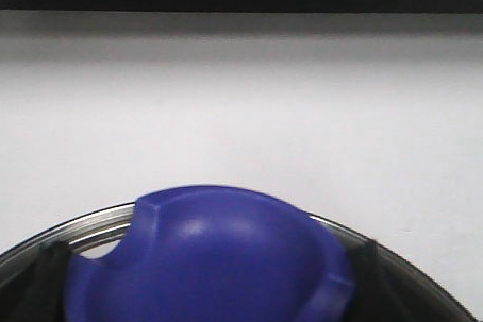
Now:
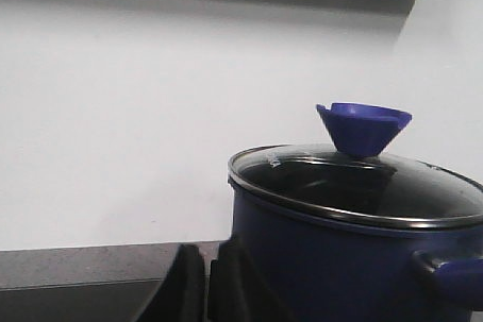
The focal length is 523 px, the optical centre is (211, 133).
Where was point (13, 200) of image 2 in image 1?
hidden
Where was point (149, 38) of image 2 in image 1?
[228, 95]
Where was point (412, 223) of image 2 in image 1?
out of view
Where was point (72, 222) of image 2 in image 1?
hidden
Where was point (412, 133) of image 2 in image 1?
out of view
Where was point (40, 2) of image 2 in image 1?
[81, 61]
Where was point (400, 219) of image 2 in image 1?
out of view
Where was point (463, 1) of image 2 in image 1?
out of view
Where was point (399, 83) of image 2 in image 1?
out of view
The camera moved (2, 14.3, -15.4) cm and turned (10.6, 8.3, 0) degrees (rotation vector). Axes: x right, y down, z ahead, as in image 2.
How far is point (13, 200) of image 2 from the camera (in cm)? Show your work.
In image 1: hidden, so can't triangulate
Depth by eye: about 54.5 cm
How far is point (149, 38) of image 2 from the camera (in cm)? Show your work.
In image 1: (228, 95)
Lens distortion: small
Corrected for the turn = (228, 95) rotated by (-10.6, -8.3, 0) degrees = (152, 192)
Parallax in y = 192 - 38 = 154 px
Pixels from centre = 192 - 133 = 59 px
Depth = (focal length * move down - pixels from centre * move ahead) / parallax = (523 * 14.3 - 59 * (-15.4)) / 154 = (7478.9 - (-908.6)) / 154 = 8387.5 / 154 = 54.5 cm
